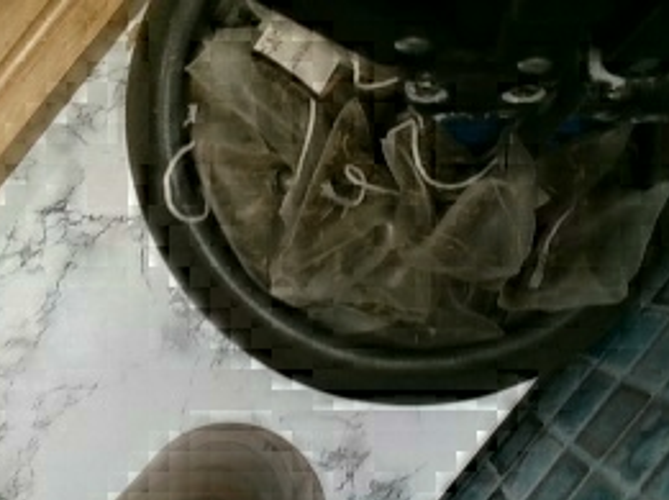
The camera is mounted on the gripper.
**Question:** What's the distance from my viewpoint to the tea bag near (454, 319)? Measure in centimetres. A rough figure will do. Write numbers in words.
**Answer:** Twenty-one centimetres.

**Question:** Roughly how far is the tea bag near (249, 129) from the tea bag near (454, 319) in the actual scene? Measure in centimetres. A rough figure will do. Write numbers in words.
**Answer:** Seven centimetres.

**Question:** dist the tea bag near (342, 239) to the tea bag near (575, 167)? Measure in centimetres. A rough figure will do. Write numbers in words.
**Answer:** Seven centimetres.

